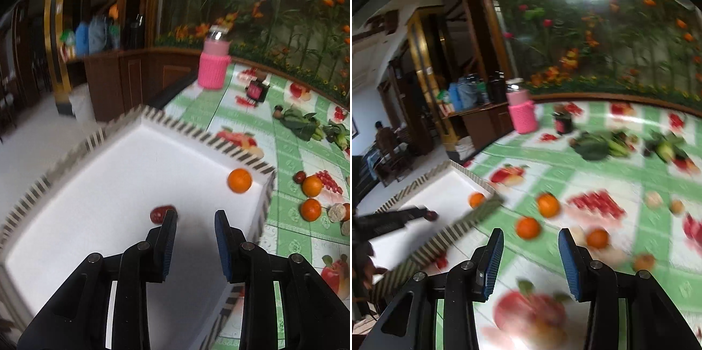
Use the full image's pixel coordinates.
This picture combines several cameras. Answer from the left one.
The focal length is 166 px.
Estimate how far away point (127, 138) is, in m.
0.24
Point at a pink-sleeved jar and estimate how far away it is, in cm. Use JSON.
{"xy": [214, 65], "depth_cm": 36.2}
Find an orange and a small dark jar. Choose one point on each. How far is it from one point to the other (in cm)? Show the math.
Orange: at (239, 180), depth ≈ 19.7 cm
Small dark jar: at (256, 91), depth ≈ 39.5 cm
Difference in the image plane ≈ 26.7 cm
Depth difference = 39.5 - 19.7 = 19.8 cm
Straight-line distance = sqrt(difference in the image plane^2 + depth difference^2) = sqrt(26.7^2 + 19.8^2) = 33.2 cm
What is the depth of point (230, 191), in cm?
21.0
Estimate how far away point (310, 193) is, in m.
0.21
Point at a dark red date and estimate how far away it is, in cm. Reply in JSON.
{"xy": [158, 214], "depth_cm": 15.7}
